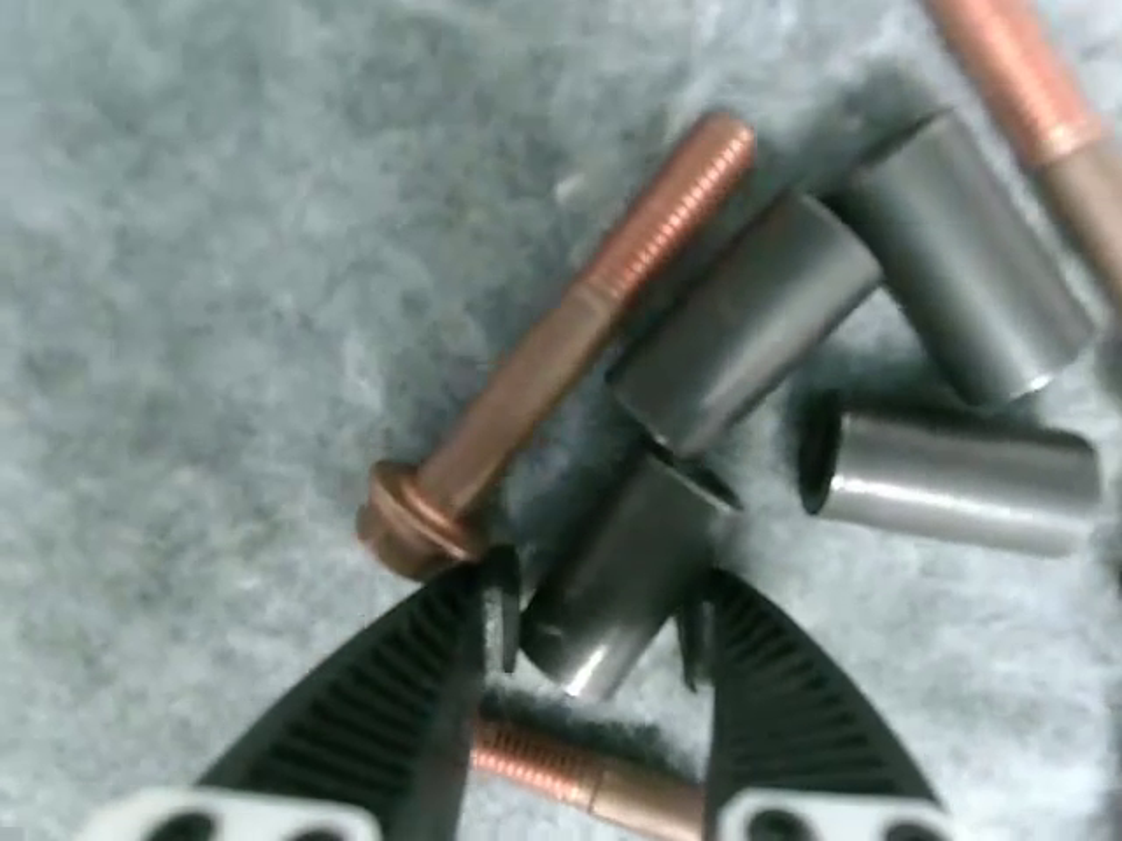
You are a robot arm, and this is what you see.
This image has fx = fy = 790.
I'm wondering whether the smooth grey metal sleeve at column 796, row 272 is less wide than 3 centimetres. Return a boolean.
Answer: true
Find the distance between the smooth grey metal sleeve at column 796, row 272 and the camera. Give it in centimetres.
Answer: 8.6 centimetres
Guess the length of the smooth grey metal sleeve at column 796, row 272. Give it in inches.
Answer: 1.2 inches
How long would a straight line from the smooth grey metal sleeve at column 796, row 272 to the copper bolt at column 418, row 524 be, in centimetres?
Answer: 5.5 centimetres
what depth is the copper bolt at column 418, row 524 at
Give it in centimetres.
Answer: 10.1 centimetres
